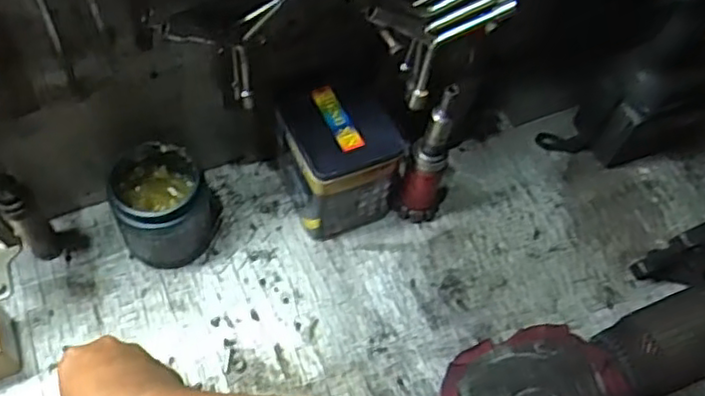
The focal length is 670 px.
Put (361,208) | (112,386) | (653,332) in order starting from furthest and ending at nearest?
(361,208) > (653,332) > (112,386)

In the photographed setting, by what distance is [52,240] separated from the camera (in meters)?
0.654

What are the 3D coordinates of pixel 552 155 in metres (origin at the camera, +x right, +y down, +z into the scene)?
(0.228, -0.049, 0.784)

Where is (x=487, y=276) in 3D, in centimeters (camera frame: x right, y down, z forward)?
(13.8, 8.1, 70.1)

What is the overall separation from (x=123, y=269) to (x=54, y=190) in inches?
4.12

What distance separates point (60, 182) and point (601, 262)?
22.23 inches

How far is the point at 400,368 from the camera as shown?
0.641 meters

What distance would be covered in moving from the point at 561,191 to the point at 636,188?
0.282 feet

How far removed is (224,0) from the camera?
0.526 m

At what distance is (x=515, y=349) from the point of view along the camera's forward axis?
0.639m

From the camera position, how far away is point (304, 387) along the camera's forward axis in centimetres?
62.1

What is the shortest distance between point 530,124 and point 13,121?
56.5 cm

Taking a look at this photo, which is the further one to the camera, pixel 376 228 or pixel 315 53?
pixel 376 228

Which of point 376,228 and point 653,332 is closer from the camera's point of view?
point 653,332

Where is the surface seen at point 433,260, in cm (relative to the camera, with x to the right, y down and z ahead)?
(8.4, 6.6, 70.4)

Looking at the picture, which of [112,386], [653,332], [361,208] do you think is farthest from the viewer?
[361,208]

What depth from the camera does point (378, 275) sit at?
0.690 m

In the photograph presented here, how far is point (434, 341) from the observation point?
65.8cm

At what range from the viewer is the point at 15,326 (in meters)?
0.621

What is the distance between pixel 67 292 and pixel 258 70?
0.293m

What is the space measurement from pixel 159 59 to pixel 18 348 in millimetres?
307

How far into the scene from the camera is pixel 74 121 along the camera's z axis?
1.906 ft

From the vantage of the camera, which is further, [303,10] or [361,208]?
[361,208]
